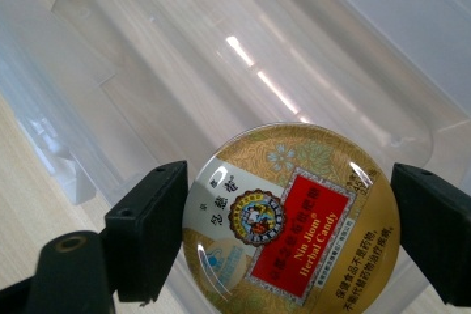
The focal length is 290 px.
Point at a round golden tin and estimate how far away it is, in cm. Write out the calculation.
Pixel: (292, 232)
Endpoints: (183, 219), (398, 219)
Size in pixels = 398 - 183 = 215 px
Actual size: about 5.8 cm
Depth = focal length * actual size / size in pixels = 290 * 5.8 / 215 = 7.8 cm
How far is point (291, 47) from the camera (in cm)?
23.3
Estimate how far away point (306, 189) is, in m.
0.076
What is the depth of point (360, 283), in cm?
7.6
